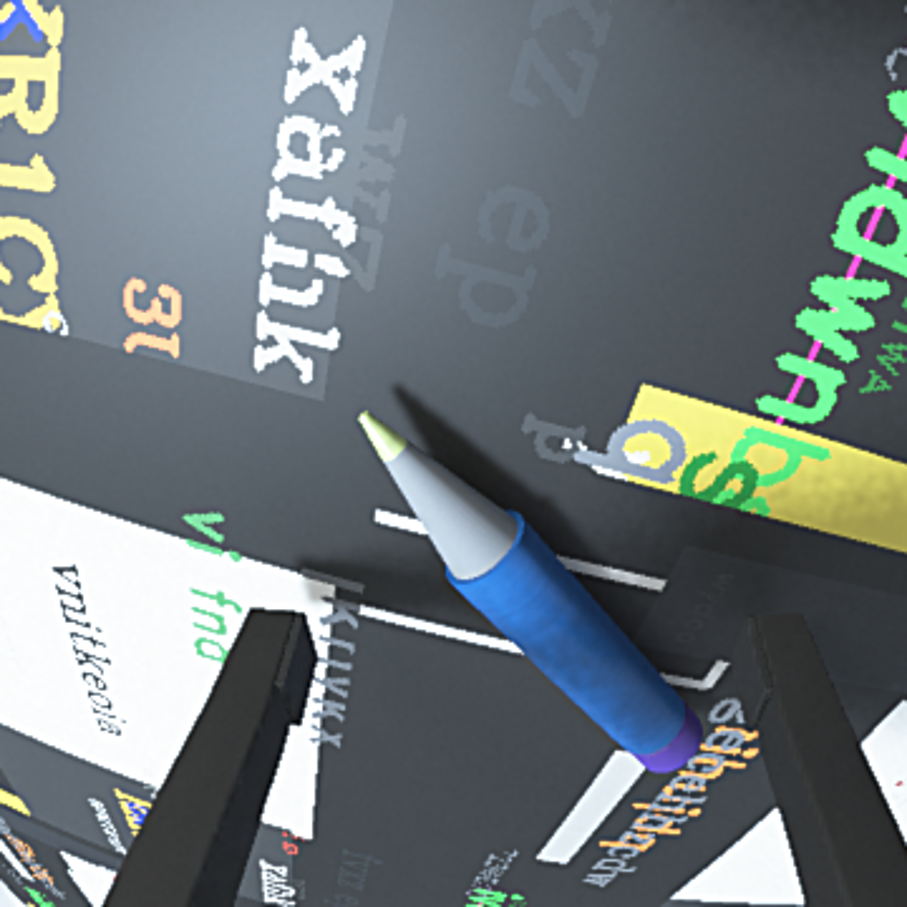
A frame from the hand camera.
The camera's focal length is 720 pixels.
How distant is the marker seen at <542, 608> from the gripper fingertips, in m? approx. 0.014 m
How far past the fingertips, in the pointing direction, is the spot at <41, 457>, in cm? approx. 1.7 cm
